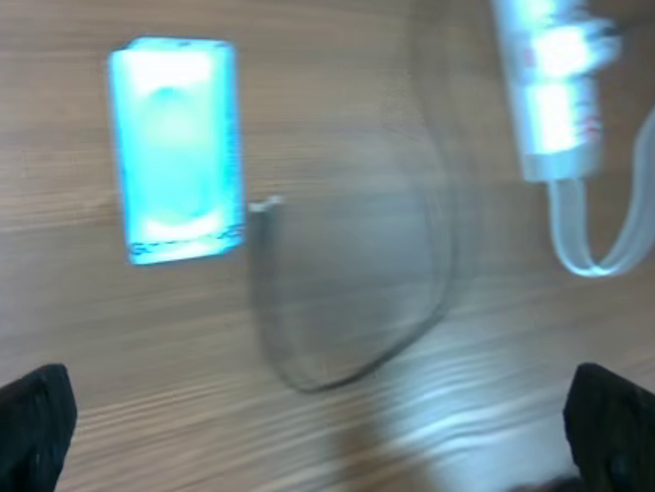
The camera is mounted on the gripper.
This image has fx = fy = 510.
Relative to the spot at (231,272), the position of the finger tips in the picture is lower.
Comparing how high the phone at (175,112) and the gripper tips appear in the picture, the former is higher.
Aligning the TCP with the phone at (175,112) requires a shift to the left.
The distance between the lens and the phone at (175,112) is 351 millimetres.
